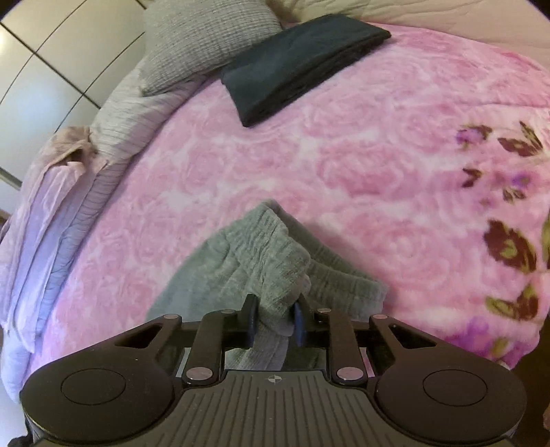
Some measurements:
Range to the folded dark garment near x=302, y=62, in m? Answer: Around 0.385 metres.
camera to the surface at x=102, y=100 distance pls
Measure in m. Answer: Around 1.473 metres.
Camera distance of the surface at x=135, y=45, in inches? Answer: Around 53.8 inches.
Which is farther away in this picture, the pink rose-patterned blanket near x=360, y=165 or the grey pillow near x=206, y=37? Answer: The grey pillow.
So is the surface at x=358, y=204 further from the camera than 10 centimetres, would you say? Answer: Yep.
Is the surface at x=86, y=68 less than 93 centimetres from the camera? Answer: Nope.
